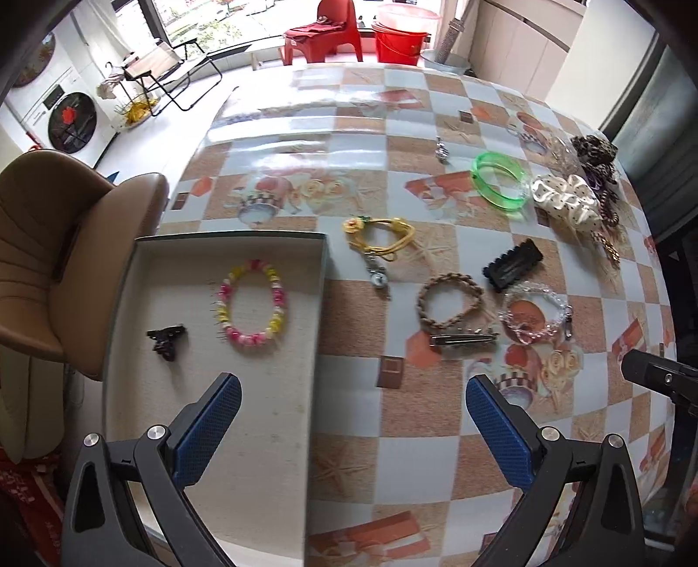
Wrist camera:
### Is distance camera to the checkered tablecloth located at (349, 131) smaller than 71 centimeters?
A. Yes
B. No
A. Yes

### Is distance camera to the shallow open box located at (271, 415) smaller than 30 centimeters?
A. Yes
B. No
A. Yes

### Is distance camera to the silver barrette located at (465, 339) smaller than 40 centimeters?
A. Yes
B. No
A. Yes

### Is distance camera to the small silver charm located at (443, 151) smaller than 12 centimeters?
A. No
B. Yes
A. No

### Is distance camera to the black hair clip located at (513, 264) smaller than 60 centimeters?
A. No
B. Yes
B. Yes

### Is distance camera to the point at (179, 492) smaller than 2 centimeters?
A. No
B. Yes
A. No

